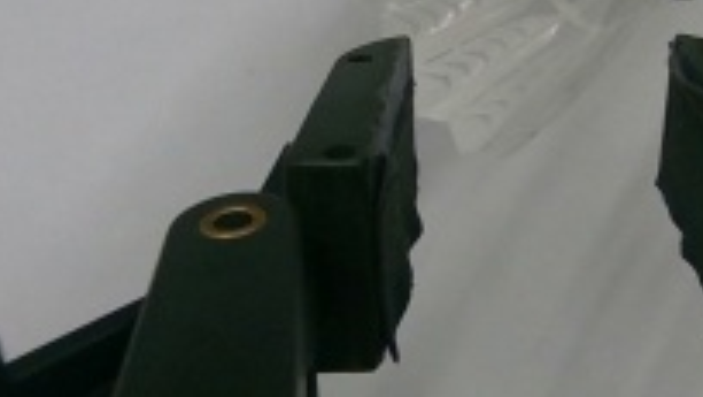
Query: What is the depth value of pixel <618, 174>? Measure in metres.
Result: About 0.190 metres.
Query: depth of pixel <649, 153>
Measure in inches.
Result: 7.5 inches or so.
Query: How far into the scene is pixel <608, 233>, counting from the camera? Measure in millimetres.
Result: 184 millimetres from the camera.
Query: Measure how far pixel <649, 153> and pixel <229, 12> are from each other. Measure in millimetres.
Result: About 125 millimetres, straight-line.
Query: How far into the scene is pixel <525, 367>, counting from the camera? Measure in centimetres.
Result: 17.3 centimetres or so.
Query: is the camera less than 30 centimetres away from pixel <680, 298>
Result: yes
